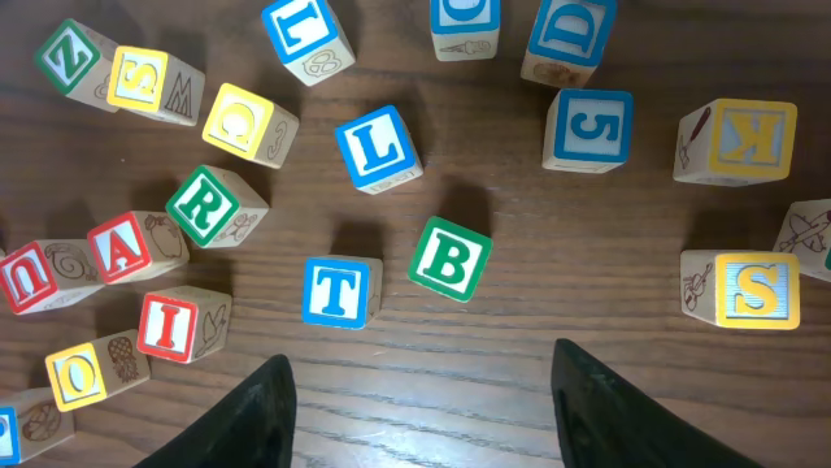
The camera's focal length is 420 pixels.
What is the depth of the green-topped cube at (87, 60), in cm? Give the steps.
True size ~ 3.7 cm
Endpoints: (68, 97), (101, 35)
Apparent size = sqrt((101 - 68)**2 + (97 - 35)**2) = 70 px
Depth = focal length * true size / apparent size = 420 * 3.7 / 70 = 22.2 cm
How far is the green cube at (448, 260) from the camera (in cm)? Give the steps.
True size ~ 3.0 cm
Endpoints: (436, 292), (462, 228)
Apparent size = sqrt((462 - 436)**2 + (292 - 228)**2) = 69 px
Depth = focal length * true size / apparent size = 420 * 3.0 / 69 = 18.3 cm
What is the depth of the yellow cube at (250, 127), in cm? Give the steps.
True size ~ 2.9 cm
Endpoints: (238, 156), (263, 99)
Apparent size = sqrt((263 - 238)**2 + (156 - 99)**2) = 62 px
Depth = focal length * true size / apparent size = 420 * 2.9 / 62 = 19.6 cm
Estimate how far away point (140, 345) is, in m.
0.206
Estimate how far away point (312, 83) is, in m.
0.223
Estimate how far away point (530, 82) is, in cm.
20.8
